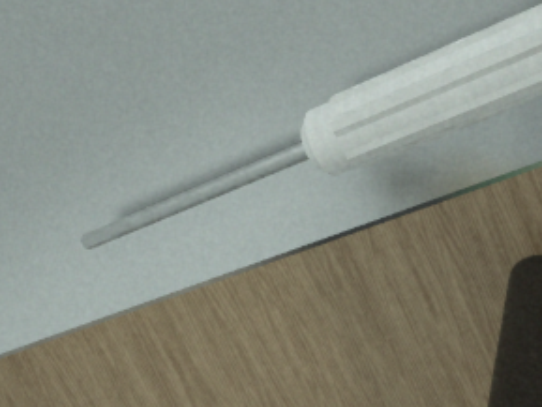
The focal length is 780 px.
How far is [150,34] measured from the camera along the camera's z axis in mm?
208

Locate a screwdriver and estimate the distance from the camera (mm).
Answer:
[432, 96], 168 mm

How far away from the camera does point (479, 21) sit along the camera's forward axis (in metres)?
0.177

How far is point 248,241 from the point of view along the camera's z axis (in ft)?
0.714

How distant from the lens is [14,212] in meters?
0.242

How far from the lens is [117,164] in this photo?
225mm

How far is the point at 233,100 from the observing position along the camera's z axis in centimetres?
20.6

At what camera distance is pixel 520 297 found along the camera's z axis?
988 millimetres

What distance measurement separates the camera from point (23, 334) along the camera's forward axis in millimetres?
256
